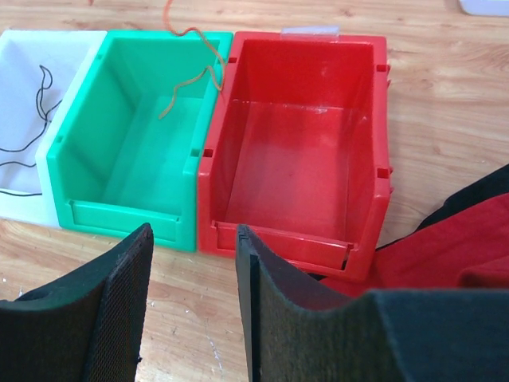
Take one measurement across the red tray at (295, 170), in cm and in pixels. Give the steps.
True span ≈ 12.0 cm
Edge pixels: (203, 152), (388, 159)
Span in pixels = √((388 - 203)² + (159 - 152)²) = 185 px
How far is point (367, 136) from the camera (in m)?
0.237
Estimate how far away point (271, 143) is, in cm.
32.2
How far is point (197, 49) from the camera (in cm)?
30.1
